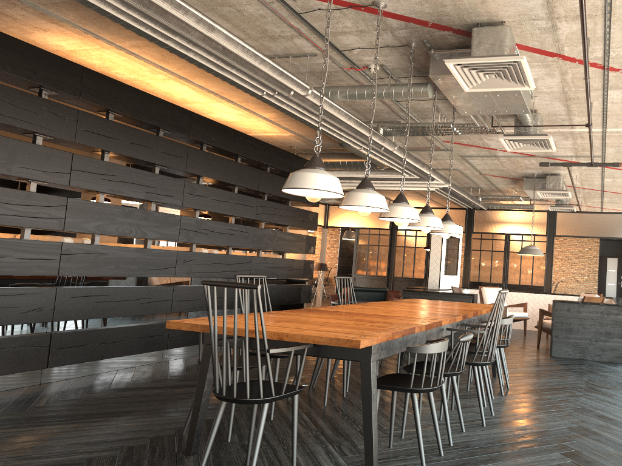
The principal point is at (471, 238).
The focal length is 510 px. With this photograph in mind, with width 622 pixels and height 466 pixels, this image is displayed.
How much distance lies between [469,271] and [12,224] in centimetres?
900

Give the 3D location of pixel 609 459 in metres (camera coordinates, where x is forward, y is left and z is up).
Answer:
(3.26, -0.90, -1.43)

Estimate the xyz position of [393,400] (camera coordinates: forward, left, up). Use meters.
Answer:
(3.22, 0.49, -1.04)

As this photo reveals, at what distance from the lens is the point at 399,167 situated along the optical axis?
8.04 m

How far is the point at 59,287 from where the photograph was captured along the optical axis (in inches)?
170

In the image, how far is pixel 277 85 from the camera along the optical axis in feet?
14.9

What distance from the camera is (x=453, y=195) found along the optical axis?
10168mm

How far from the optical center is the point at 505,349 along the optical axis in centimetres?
782

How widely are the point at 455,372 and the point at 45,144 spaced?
7.87m

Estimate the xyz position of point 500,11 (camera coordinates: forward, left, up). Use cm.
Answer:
(377, -21, 169)

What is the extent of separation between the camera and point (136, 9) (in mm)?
3341

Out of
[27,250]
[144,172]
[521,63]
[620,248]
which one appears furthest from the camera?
[620,248]

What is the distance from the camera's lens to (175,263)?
546 cm

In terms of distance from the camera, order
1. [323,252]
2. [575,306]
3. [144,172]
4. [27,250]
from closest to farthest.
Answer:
1. [27,250]
2. [144,172]
3. [575,306]
4. [323,252]

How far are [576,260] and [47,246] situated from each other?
1392 centimetres

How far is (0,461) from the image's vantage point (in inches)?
105

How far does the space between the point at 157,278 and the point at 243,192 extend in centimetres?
314

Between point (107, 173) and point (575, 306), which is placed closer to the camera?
point (107, 173)

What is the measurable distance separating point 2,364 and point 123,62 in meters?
3.09

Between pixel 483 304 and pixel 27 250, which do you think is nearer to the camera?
pixel 27 250

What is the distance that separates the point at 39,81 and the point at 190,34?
1.58 metres

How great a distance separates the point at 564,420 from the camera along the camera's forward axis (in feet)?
13.5

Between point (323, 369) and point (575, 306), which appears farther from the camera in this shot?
point (575, 306)
